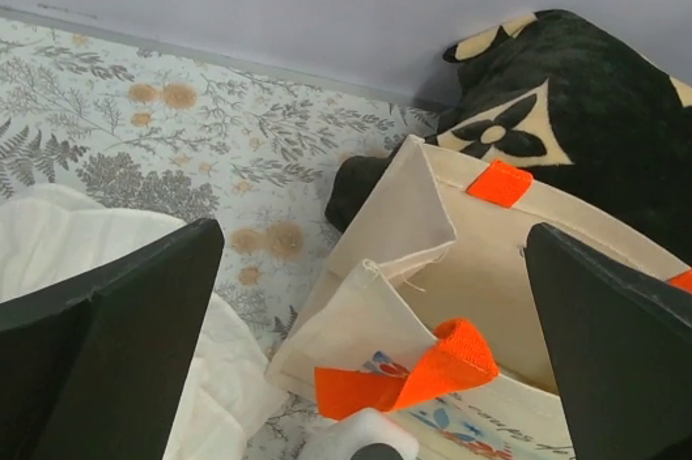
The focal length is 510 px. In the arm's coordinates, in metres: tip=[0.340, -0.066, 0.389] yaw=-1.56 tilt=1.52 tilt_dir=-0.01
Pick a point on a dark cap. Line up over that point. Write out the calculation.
Dark cap: pixel (374, 454)
Where the gripper would land: (217, 431)
Error right in the picture ≈ 0.078 m
Error up in the picture ≈ -0.033 m
Picture right, in the arm's axes = (cos(yaw), sin(yaw)) = (cos(-1.56), sin(-1.56)) = (0.011, -1.000)
Picture up, in the arm's axes = (-sin(yaw), cos(yaw)) = (1.000, 0.011)
Move = error right * picture right + error up * picture up = 0.078 * (0.011, -1.000) + (-0.033) * (1.000, 0.011) = (-0.032, -0.078) m
Goal = tip + move = (0.340, -0.066) + (-0.032, -0.078) = (0.308, -0.144) m
Distance to move = sqrt((-0.032)^2 + (-0.078)^2) = 0.084 m
Lined up before moving (within 0.02 m)? 0.084 >= 0.02, so no
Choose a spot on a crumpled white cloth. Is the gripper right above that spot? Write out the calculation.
Crumpled white cloth: pixel (37, 254)
Where the gripper would land: (217, 431)
Error right in the picture ≈ -0.170 m
Error up in the picture ≈ 0.116 m
Picture right, in the arm's axes = (cos(yaw), sin(yaw)) = (cos(-1.56), sin(-1.56)) = (0.011, -1.000)
Picture up, in the arm's axes = (-sin(yaw), cos(yaw)) = (1.000, 0.011)
Move = error right * picture right + error up * picture up = -0.170 * (0.011, -1.000) + 0.116 * (1.000, 0.011) = (0.114, 0.171) m
Goal = tip + move = (0.340, -0.066) + (0.114, 0.171) = (0.454, 0.105) m
Distance to move = sqrt(0.114^2 + 0.171^2) = 0.206 m
Lined up (within 0.02 m)? 0.206 >= 0.02, so no
